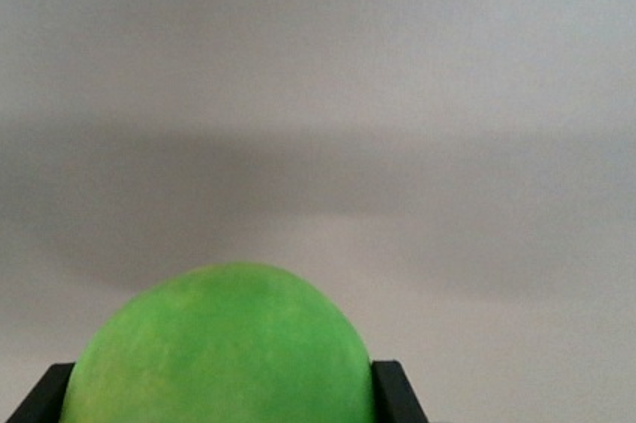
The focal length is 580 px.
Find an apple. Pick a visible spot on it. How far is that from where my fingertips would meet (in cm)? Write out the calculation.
Where the fingertips would meet: pixel (226, 378), depth ≈ 16.4 cm
Apple: pixel (219, 408), depth ≈ 11.5 cm
Ahead = object depth - fingertip depth = 11.5 - 16.4 = -4.9 cm
Right of the fingertips ≈ 0.2 cm
Down from the fingertips ≈ -1.2 cm
Distance = √(ahead² + right² + down²) = √((-4.9)² + 0.2² + (-1.2)²) = 5.0 cm
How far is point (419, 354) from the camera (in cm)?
29.3
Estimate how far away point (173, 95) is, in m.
0.225
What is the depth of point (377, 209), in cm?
24.6
